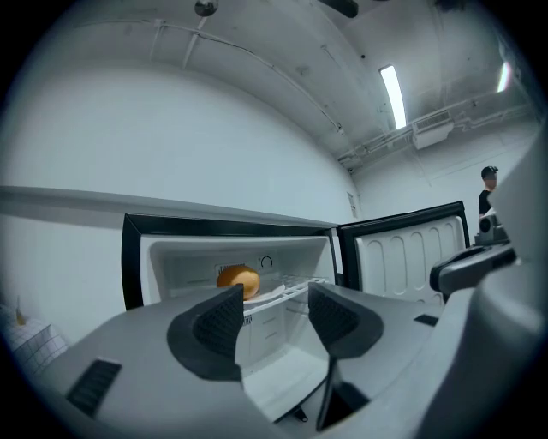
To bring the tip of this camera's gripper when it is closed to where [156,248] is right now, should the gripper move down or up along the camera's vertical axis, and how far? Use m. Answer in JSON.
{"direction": "up", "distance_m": 0.022}

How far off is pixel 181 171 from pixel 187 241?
0.81 meters

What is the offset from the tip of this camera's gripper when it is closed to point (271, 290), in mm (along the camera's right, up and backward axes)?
(-14, -99, -149)

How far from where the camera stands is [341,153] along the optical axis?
2.52m

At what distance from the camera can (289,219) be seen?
1263mm

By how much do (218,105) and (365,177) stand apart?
3371 mm

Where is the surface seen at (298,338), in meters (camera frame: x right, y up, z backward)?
(0.084, -0.406, -0.346)

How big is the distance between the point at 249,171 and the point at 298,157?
874mm

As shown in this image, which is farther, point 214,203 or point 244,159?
point 244,159

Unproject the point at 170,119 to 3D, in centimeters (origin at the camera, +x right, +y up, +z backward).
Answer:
(-77.0, 74.9, -66.7)

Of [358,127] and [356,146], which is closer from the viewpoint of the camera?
[358,127]

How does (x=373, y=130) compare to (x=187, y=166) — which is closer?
(x=187, y=166)

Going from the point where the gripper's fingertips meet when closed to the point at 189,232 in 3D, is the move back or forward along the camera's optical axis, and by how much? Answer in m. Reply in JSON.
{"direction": "forward", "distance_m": 0.026}

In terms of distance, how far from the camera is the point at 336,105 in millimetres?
1621

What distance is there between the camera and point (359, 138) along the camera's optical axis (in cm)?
218.9

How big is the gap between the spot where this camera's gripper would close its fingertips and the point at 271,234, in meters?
0.11

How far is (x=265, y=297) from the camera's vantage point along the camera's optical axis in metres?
0.21

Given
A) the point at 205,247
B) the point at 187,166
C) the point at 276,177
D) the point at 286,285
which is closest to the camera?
the point at 205,247

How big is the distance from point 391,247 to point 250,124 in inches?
59.82

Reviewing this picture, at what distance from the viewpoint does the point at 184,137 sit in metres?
0.73

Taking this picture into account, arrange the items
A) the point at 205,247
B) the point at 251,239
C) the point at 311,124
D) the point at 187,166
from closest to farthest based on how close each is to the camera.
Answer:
the point at 205,247, the point at 251,239, the point at 187,166, the point at 311,124

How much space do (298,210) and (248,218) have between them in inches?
21.27

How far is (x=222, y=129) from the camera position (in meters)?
0.95

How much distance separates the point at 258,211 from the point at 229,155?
508 mm

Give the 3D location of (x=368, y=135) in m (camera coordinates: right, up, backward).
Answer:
(2.014, 1.777, -2.096)

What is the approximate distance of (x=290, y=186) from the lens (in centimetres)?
132.6

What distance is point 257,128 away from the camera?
48.62 inches
